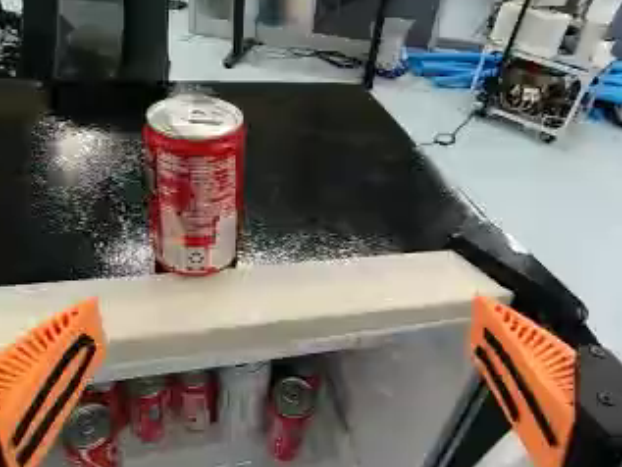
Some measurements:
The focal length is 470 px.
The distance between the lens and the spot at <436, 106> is 2.88 m.
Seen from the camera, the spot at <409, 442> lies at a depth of 0.50 m.
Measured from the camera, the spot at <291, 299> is 0.30 m away.
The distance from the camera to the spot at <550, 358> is 0.15 m.
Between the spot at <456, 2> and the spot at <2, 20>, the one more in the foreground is the spot at <2, 20>.
